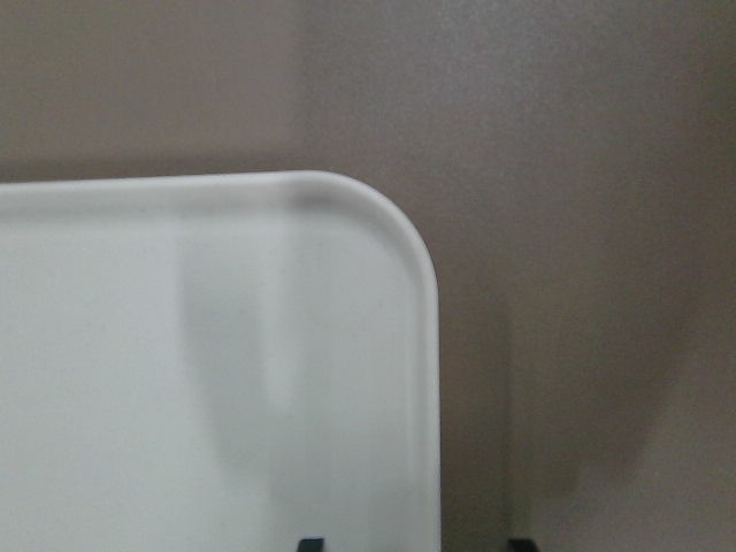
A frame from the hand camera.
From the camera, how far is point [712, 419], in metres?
0.145
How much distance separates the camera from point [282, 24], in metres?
0.154
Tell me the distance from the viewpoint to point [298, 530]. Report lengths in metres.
0.158
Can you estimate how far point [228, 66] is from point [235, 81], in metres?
0.005
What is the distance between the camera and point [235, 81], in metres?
0.157
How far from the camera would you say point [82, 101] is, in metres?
0.164
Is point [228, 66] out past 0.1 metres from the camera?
yes
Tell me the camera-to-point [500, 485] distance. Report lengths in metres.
0.153
